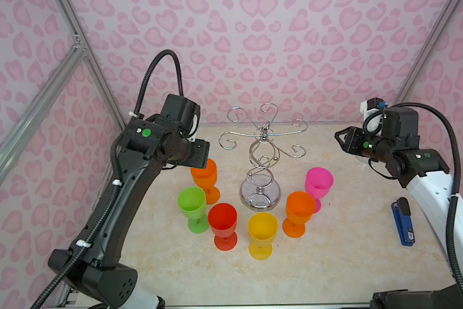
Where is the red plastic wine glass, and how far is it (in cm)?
(224, 218), 79.5 cm
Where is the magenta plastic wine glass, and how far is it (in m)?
(318, 181), 0.897 m
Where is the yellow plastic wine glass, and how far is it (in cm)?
(263, 227), 81.4 cm
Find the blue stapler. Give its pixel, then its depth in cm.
(401, 208), 92.0 cm
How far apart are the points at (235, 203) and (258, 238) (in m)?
0.27
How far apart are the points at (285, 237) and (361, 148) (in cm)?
39.7
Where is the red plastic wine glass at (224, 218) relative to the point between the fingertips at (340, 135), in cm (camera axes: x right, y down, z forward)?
-32.7, 23.6, 1.0
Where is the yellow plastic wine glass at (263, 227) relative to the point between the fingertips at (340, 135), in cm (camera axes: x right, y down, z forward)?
-21.6, 26.6, 2.9
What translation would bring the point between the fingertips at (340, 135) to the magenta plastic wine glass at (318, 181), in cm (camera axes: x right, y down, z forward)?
-3.0, 14.4, 11.3
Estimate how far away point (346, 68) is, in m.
1.06
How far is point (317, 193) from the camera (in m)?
0.87
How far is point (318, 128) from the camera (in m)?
1.23
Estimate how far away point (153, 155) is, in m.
0.46
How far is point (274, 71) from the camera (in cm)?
106.7
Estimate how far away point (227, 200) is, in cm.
99.4
